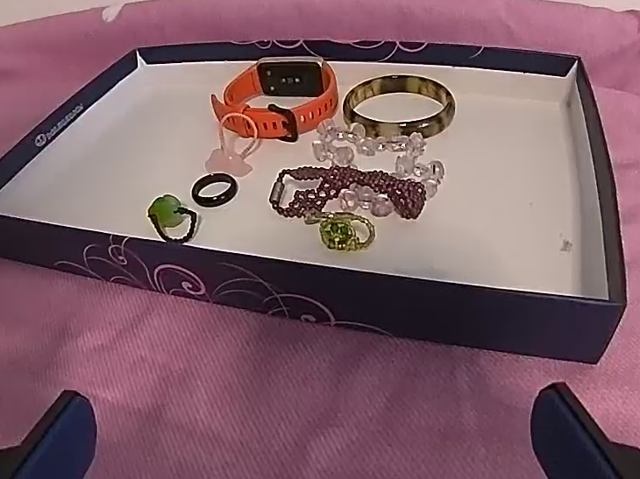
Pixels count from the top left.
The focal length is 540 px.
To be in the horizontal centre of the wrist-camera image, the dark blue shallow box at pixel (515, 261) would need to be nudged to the left.
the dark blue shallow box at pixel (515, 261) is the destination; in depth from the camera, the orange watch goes closer
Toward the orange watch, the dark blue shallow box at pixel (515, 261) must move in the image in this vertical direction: up.
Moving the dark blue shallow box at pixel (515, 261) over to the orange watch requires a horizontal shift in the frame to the left.
